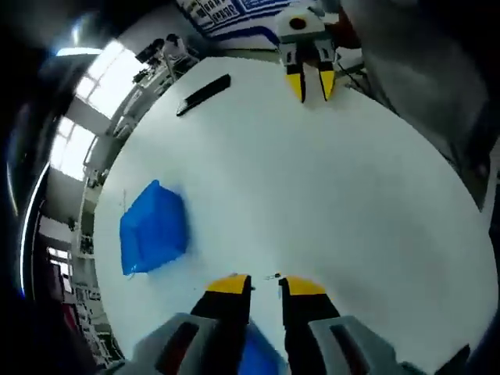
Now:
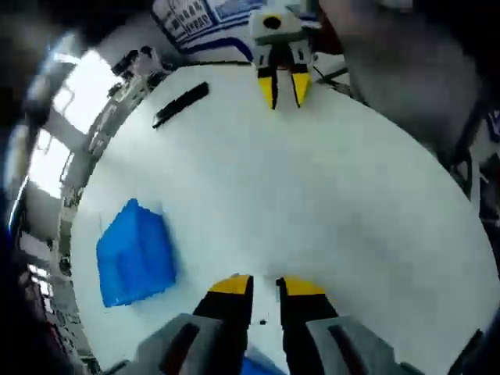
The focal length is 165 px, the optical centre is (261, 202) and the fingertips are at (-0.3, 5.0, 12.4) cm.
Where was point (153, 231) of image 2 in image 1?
[172, 210]
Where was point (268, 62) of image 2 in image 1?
[295, 59]
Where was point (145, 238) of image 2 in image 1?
[164, 216]
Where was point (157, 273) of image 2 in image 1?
[172, 246]
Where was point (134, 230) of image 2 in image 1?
[155, 209]
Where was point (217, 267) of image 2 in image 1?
[228, 247]
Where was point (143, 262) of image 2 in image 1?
[161, 235]
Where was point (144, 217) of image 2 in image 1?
[164, 197]
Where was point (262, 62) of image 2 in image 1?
[290, 59]
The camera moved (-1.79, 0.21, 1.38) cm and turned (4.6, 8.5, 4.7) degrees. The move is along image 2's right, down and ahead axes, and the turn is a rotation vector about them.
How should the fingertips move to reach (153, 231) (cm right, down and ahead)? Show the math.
Same point in image 1: (172, 210)
Lens distortion: too large to triangulate
Depth ≈ 17.9 cm
Right of the camera ≈ -14.2 cm
Down from the camera ≈ 3.8 cm
From the fingertips = (right, down, depth) - fingertips = (-14.2, 3.8, 17.9) - (-0.3, 5.0, 12.4) = (-13.9, -1.2, 5.5) cm
Is that point where the fingertips would close? no
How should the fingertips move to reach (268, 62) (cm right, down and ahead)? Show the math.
Same point in image 1: (295, 59)
Lens distortion: too large to triangulate
Depth ≈ 17.2 cm
Right of the camera ≈ 0.9 cm
Down from the camera ≈ -20.3 cm
From the fingertips = (right, down, depth) - fingertips = (0.9, -20.3, 17.2) - (-0.3, 5.0, 12.4) = (1.2, -25.3, 4.8) cm
Is that point where the fingertips would close? no
